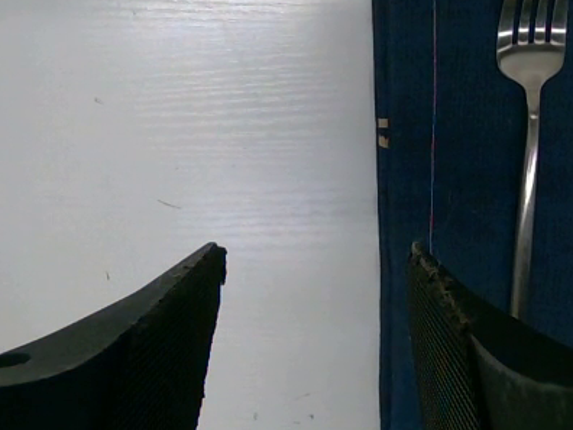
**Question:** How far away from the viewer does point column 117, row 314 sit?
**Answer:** About 4.0 in.

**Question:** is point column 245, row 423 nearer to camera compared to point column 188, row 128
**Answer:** No.

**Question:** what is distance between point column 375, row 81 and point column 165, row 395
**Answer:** About 6.5 in.

